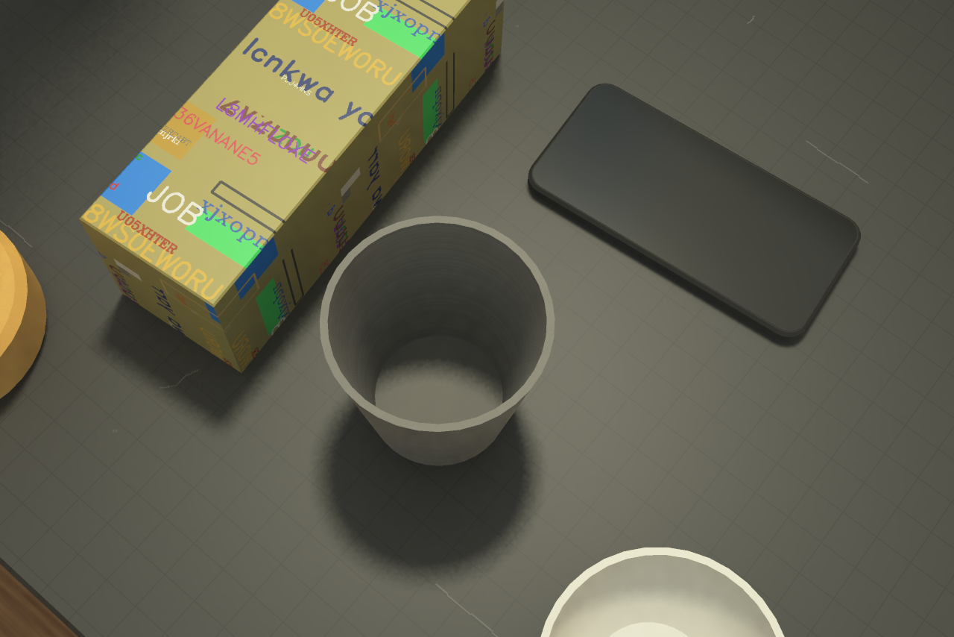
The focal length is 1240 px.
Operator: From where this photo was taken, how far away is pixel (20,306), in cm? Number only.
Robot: 52.0
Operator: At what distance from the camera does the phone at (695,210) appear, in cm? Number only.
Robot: 57.3
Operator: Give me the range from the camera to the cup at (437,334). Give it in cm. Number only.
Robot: 54.9
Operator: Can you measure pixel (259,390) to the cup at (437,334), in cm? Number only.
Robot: 8.1
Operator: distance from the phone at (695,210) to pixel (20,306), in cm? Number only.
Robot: 30.0
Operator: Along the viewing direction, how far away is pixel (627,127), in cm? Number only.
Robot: 59.0
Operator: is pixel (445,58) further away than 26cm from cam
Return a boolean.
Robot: True
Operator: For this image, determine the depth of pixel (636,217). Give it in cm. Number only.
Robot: 57.1
